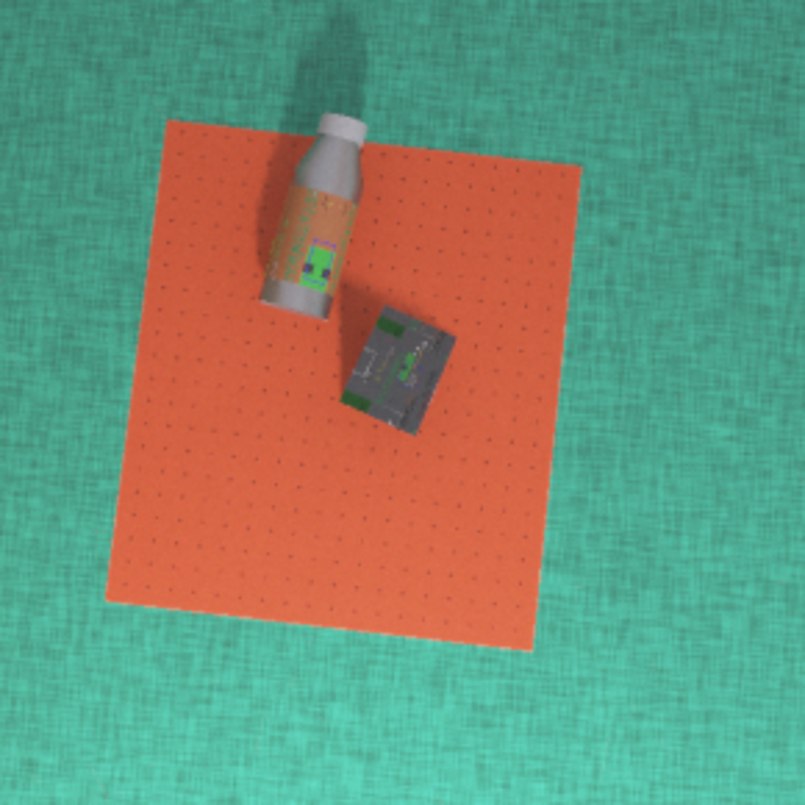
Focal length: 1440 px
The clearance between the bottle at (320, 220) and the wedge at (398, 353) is 2.8 cm.
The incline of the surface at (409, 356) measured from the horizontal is 35°.
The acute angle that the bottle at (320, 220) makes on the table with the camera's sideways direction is 75°.
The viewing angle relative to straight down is 1°.
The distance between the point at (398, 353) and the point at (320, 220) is 9.7 cm.
